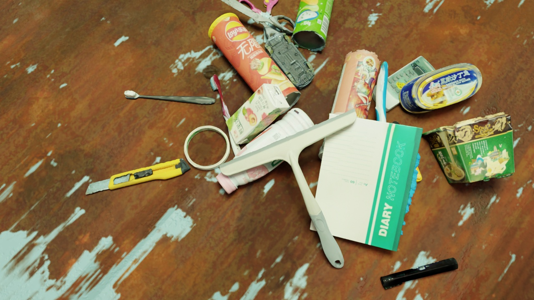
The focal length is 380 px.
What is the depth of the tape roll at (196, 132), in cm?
72.5
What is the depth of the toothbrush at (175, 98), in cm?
75.7
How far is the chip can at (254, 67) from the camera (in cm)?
74.5
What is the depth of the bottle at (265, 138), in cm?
69.5
